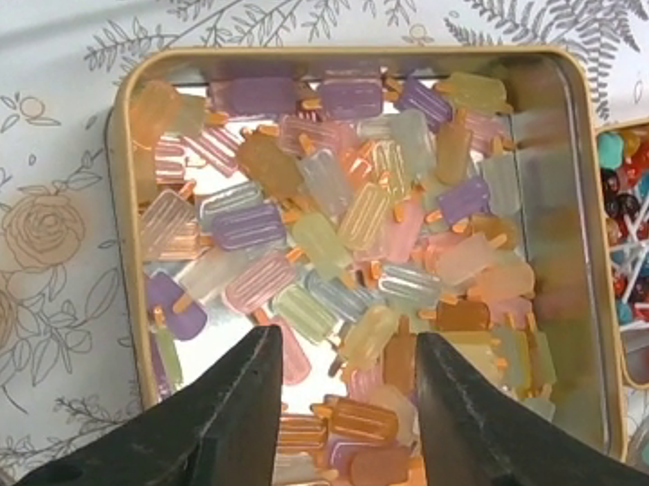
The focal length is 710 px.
Operator: What distance is the surface at (146, 85) from the camera at, in inches? Roughly is fine. Don't use digits.
Robot: Ten inches.
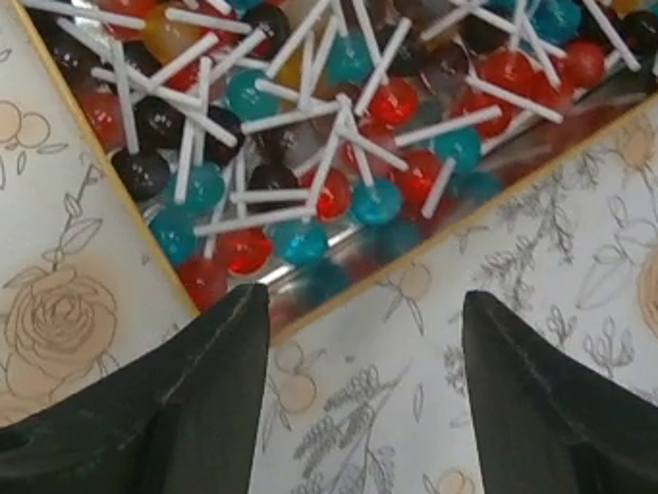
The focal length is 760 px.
Operator: What distance is the surface at (541, 363) from the camera at, in inches? Roughly is fine. Don't use digits.
Robot: Four inches.
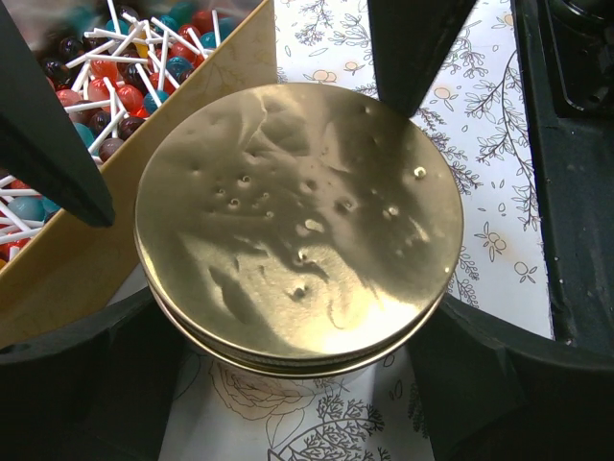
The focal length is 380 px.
Operator: What distance is the surface at (519, 309) from the camera at, in inches? Roughly is fine. Don't use digits.
Robot: Six inches.
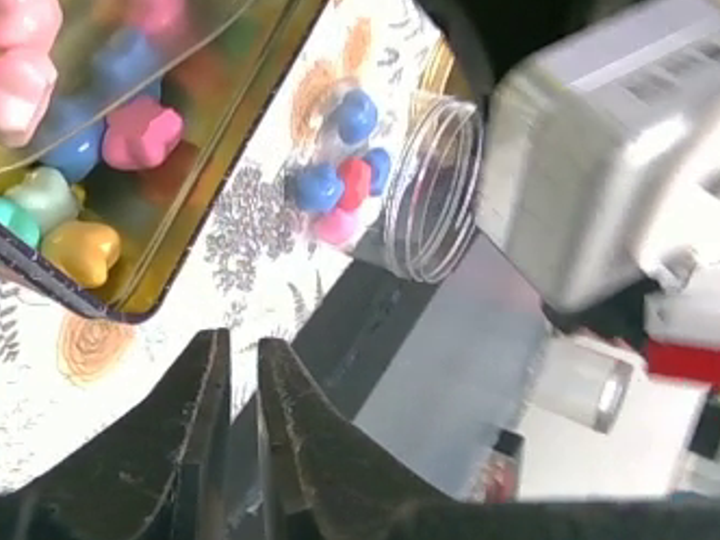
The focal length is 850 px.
Operator: What distance is the surface at (191, 476) from the camera at, in inches? Roughly is fine. Don't use digits.
Robot: Three inches.
